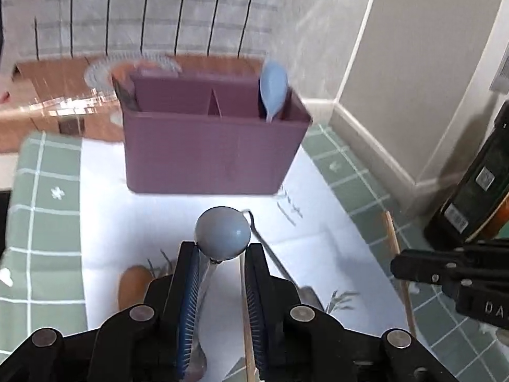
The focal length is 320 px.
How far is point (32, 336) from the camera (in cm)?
6.2
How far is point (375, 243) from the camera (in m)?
0.34
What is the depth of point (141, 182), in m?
0.33
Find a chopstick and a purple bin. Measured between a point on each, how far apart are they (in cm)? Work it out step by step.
Chopstick: at (405, 296), depth ≈ 28.4 cm
Purple bin: at (199, 133), depth ≈ 29.6 cm
Offset across the image ≈ 27.7 cm
Depth offset = 29.6 − 28.4 = 1.2 cm
Straight-line distance = √(offset across the image² + depth offset²) = √(27.7² + 1.2²) = 27.7 cm
